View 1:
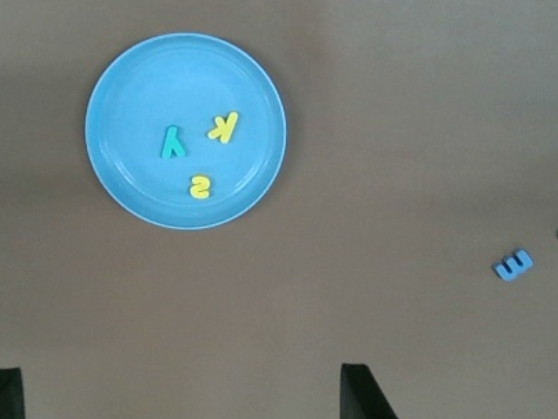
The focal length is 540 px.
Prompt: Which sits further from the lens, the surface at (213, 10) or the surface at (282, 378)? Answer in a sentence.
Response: Between the surface at (282, 378) and the surface at (213, 10), the more distant from the lens is the surface at (282, 378).

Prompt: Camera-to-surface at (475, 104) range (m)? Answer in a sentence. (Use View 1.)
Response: The camera depth at the surface at (475, 104) is 0.563 meters.

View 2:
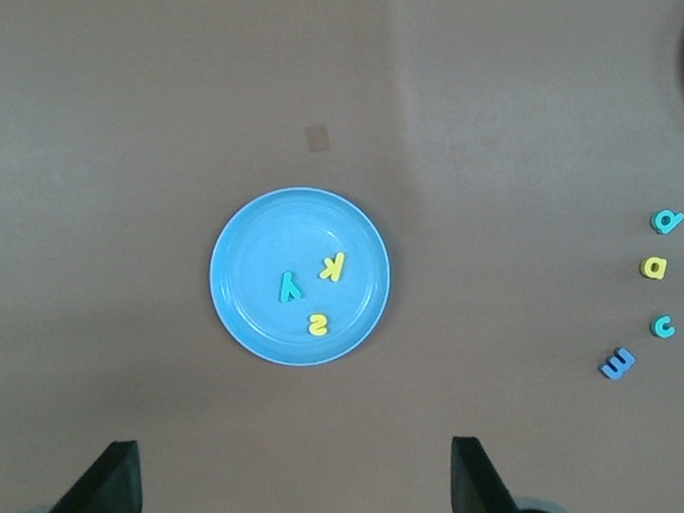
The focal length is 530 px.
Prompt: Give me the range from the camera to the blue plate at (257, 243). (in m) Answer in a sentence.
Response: Seen from the camera, the blue plate at (257, 243) lies at a depth of 0.592 meters.

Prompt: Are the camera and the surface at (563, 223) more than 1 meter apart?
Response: no

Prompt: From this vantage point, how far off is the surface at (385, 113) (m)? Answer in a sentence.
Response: From the lens, the surface at (385, 113) is about 0.592 meters away.

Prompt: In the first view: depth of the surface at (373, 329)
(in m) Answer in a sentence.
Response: The surface at (373, 329) sits 0.644 meters from the camera.

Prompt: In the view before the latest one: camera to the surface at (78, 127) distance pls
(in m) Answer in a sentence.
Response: The camera sees the surface at (78, 127) at a depth of 0.526 meters.

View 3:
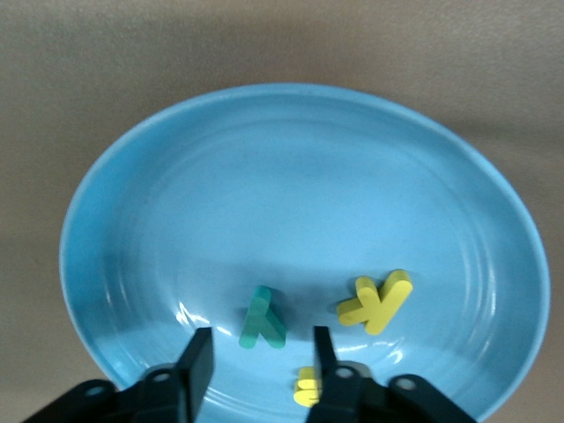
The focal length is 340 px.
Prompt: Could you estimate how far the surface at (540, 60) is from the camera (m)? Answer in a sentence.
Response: In this image, the depth of the surface at (540, 60) is roughly 0.111 meters.

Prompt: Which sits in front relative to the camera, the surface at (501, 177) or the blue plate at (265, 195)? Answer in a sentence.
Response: Looking at the surface at (501, 177) and the blue plate at (265, 195), what sits nearer the lens is the surface at (501, 177).

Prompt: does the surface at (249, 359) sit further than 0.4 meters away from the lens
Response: no

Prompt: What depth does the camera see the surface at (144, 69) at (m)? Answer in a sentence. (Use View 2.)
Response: The surface at (144, 69) has a depth from the camera of 0.574 meters.

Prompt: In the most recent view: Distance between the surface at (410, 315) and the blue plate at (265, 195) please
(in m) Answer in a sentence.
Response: The actual distance between the surface at (410, 315) and the blue plate at (265, 195) is close to 0.087 meters.

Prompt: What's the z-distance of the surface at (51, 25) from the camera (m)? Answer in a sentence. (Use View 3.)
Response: Seen from the camera, the surface at (51, 25) lies at a depth of 0.123 meters.

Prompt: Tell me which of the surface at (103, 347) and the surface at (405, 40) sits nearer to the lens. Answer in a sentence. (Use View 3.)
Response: Of the surface at (405, 40) and the surface at (103, 347), the one nearer the lens is the surface at (405, 40).

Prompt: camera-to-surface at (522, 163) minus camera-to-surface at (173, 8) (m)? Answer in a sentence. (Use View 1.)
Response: From the viewpoint, the surface at (522, 163) is farther than the surface at (173, 8) by approximately 0.095 meters.

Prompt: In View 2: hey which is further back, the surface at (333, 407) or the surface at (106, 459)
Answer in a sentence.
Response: Between the surface at (333, 407) and the surface at (106, 459), the one lying at greater depth is the surface at (333, 407).

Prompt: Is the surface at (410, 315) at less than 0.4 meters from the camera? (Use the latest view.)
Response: yes

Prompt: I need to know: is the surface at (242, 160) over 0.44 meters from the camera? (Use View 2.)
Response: yes

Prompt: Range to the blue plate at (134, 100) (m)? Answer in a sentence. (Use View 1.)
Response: Seen from the camera, the blue plate at (134, 100) lies at a depth of 0.517 meters.

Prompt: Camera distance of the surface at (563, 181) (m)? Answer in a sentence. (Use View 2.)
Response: The surface at (563, 181) lies at roughly 0.609 meters from the camera.

